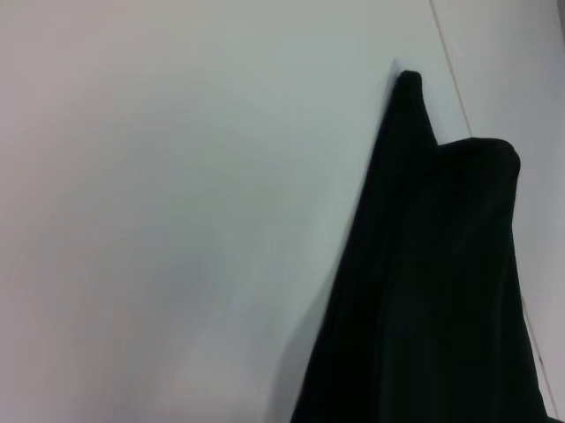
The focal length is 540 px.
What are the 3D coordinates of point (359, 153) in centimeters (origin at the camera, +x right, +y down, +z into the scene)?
(3.9, -2.9, 25.4)

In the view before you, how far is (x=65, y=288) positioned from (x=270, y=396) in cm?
9.1

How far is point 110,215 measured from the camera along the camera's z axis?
0.136 m

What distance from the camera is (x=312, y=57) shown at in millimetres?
222

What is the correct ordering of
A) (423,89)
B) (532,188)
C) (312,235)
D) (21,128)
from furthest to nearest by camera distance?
(532,188) > (423,89) > (312,235) > (21,128)

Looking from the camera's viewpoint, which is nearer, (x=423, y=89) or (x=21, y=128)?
(x=21, y=128)

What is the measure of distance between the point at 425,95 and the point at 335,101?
0.111 meters

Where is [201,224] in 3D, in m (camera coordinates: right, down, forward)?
(-0.023, 0.003, 0.163)

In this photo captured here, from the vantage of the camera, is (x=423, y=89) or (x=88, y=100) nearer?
(x=88, y=100)

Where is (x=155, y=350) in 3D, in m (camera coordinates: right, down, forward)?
(-0.033, 0.037, 0.146)

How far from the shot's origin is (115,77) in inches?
5.47

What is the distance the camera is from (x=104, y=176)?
0.135m

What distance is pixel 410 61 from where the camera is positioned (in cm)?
31.1

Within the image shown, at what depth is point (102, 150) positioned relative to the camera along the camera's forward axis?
0.135m

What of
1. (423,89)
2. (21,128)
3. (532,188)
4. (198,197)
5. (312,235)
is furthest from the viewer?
(532,188)

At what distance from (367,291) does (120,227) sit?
0.134 meters

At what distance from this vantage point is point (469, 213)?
0.992 feet

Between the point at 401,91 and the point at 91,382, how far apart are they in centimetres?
22.3

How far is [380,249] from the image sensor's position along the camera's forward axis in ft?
0.839

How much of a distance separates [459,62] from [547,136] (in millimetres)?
351

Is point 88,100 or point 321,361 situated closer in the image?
point 88,100

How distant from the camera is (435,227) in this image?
289mm

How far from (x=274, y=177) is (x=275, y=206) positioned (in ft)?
0.035
